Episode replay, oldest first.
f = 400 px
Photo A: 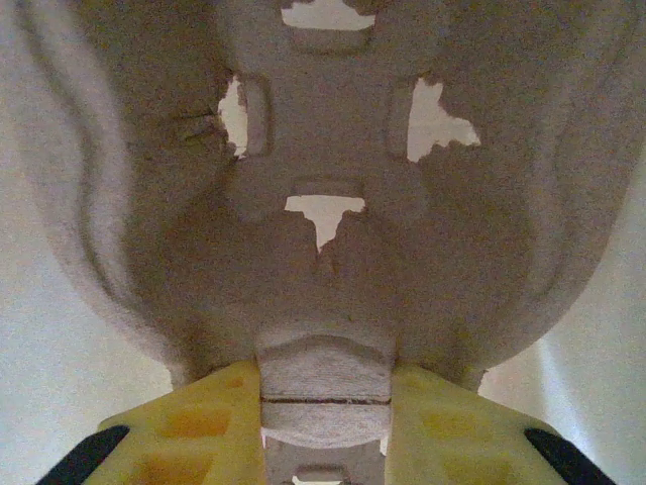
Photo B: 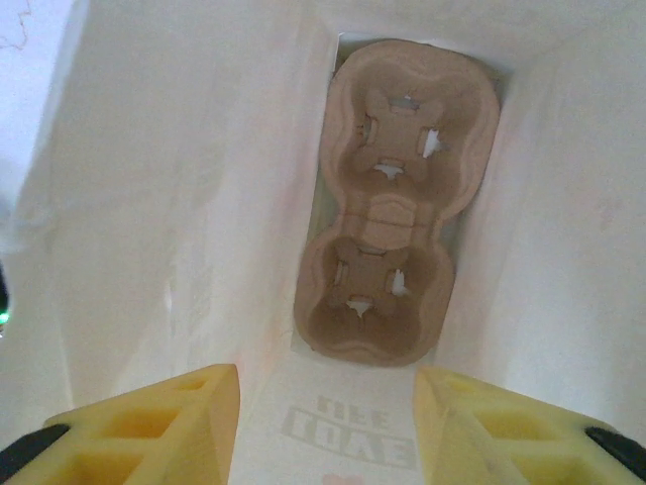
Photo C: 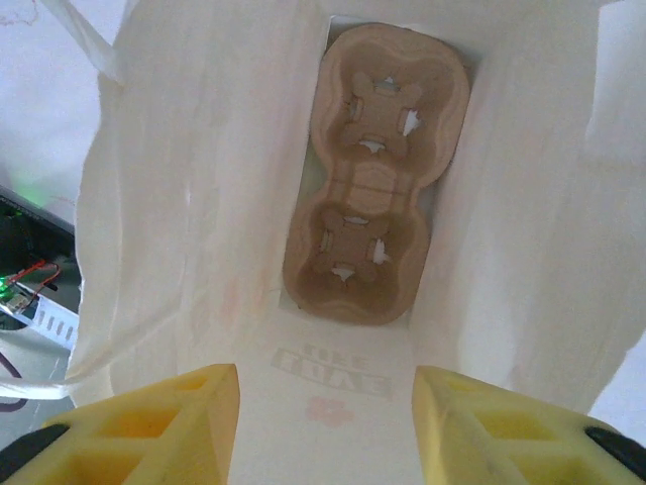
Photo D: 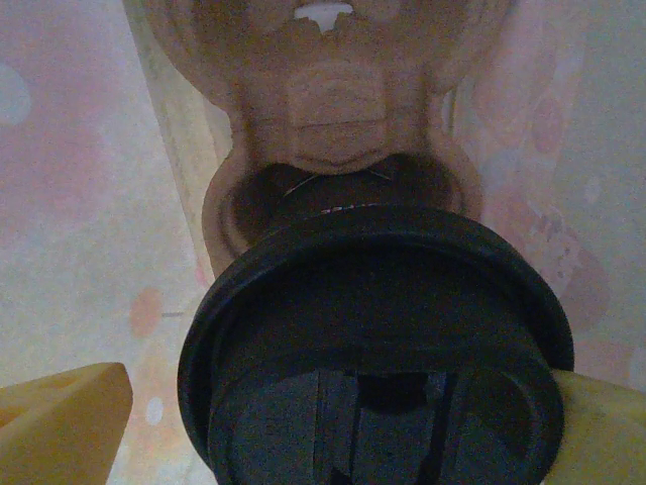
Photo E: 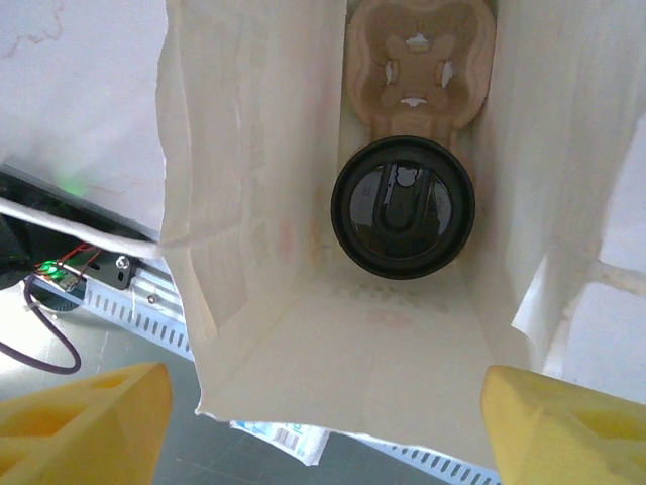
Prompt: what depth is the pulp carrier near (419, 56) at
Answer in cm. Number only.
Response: 33

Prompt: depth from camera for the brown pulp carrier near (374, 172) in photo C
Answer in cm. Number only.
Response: 29

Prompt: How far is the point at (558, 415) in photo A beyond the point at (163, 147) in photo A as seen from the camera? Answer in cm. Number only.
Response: 19

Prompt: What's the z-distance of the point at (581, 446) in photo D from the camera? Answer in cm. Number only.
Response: 7

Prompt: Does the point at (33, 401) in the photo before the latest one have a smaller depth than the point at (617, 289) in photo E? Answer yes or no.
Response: Yes.

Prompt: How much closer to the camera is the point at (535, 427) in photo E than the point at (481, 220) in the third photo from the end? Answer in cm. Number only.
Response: 13

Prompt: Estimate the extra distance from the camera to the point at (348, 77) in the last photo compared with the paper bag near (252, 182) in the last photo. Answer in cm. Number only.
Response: 13

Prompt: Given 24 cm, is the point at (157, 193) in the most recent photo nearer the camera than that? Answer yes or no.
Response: No.

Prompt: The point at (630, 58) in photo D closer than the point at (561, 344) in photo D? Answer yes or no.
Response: No.

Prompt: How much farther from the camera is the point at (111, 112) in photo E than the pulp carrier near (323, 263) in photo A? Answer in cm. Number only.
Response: 31

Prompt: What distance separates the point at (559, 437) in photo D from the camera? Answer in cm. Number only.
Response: 8

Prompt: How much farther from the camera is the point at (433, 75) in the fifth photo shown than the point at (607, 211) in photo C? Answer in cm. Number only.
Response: 23

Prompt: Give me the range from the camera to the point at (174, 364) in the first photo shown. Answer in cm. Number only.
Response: 9

